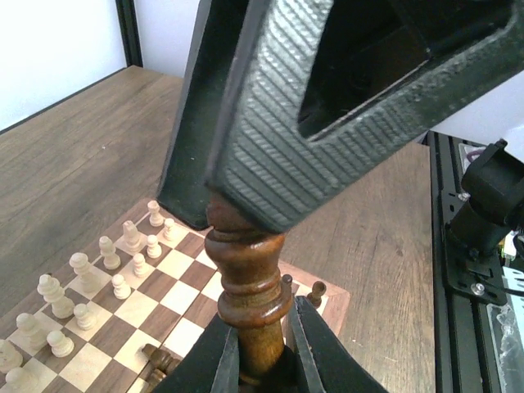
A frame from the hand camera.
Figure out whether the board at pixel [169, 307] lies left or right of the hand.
left
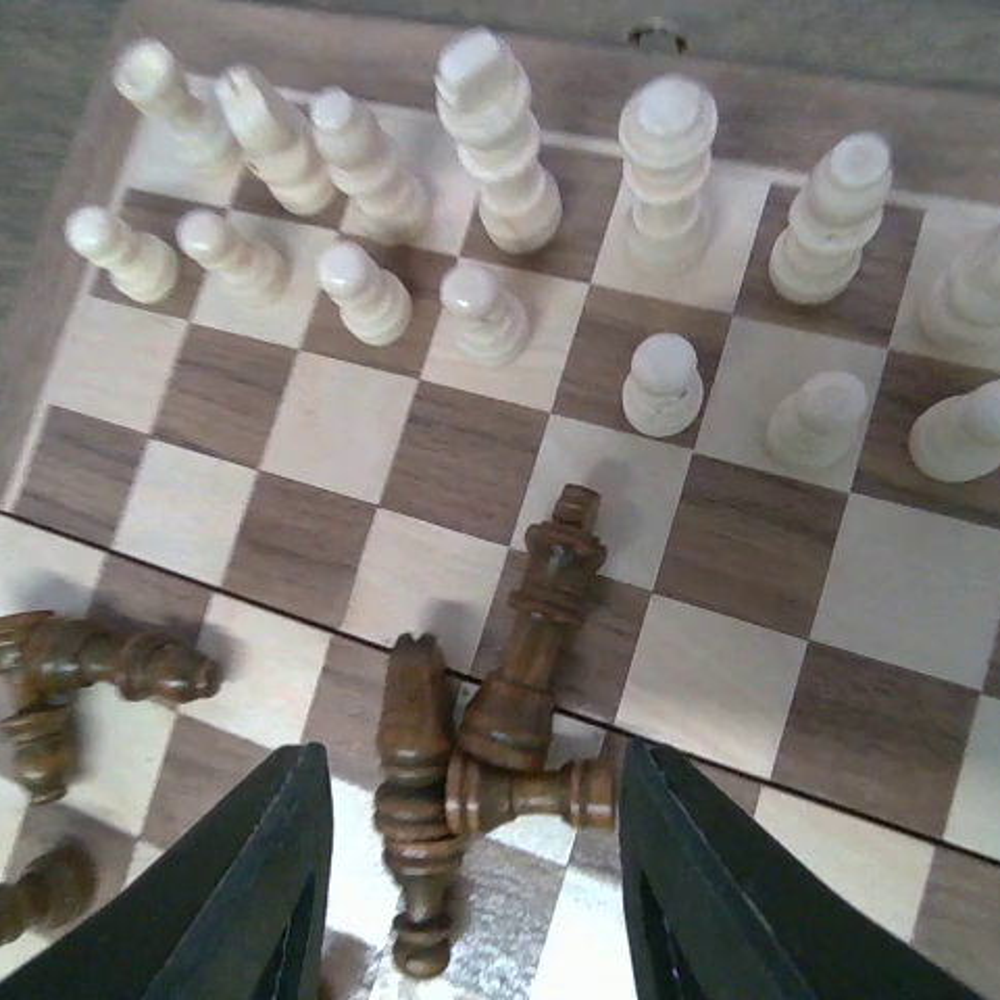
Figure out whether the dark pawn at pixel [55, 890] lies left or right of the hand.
left
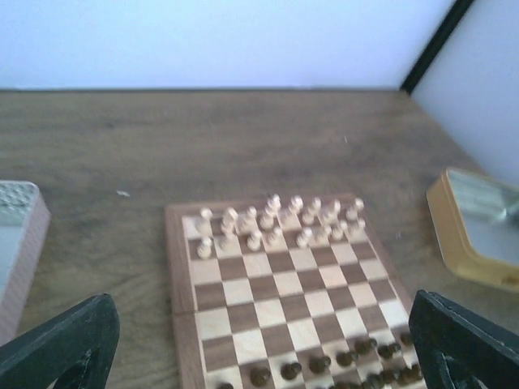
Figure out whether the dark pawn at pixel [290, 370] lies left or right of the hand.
right
